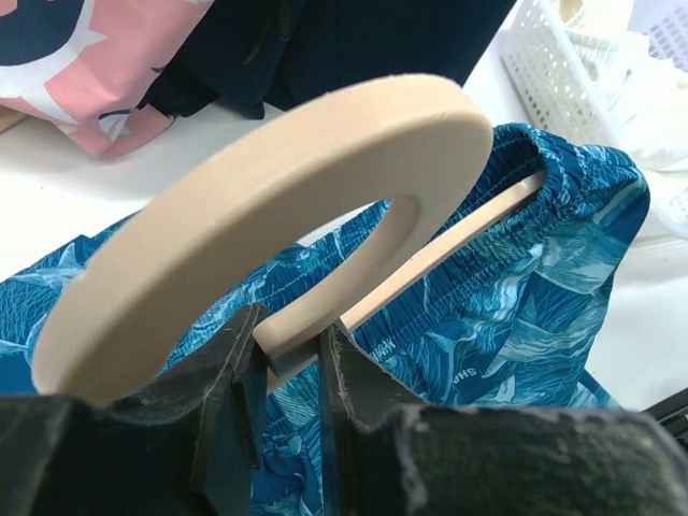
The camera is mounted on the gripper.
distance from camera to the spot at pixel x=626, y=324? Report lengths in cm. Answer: 52.5
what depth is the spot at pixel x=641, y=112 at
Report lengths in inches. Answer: 20.4
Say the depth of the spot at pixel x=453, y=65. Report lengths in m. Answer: 0.400
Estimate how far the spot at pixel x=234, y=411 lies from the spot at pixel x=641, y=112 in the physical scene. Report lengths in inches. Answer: 23.1
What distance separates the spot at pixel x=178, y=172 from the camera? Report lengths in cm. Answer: 40.9
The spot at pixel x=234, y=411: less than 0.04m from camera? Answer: No
